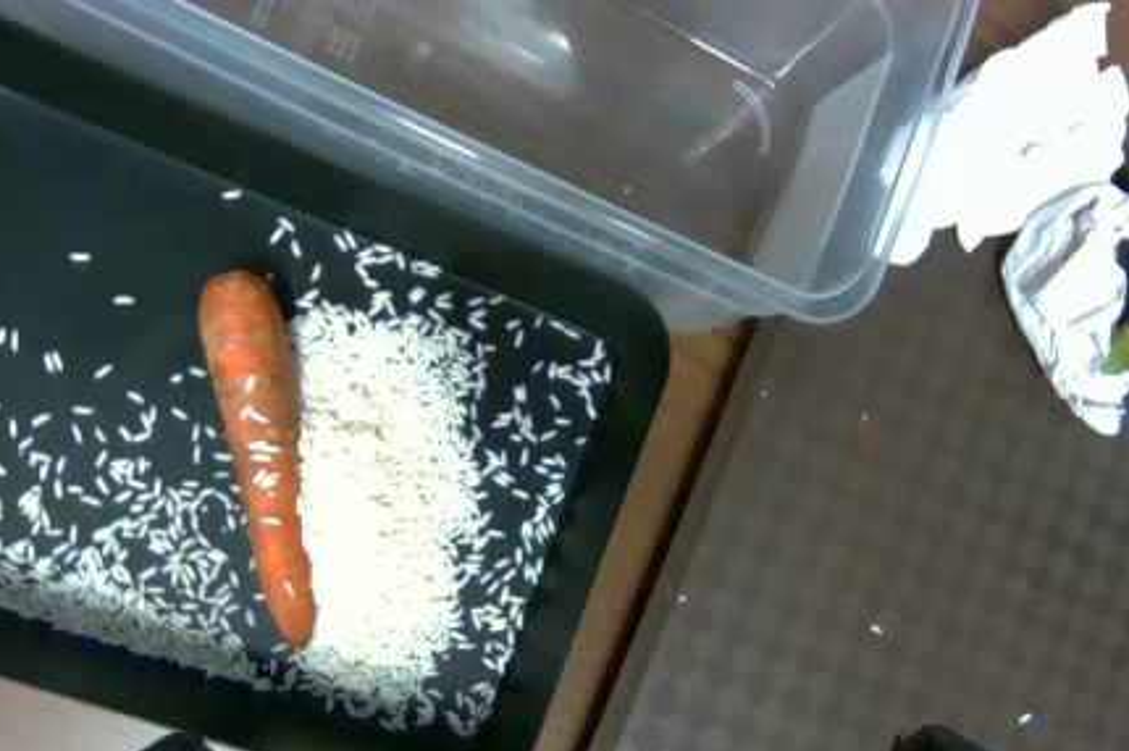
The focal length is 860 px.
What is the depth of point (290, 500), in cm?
28.7
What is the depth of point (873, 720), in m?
0.352
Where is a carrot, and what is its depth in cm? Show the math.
Location: (242, 329)
Endpoints: (228, 273), (314, 622)
Span in the image = sqrt((314 - 228)**2 + (622 - 273)**2) = 359 px
Actual span ~ 12.2 cm
Distance from the camera = focal length * actual span / span in the image = 860 * 12.2 / 359 = 29.2 cm
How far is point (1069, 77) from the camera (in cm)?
33.6
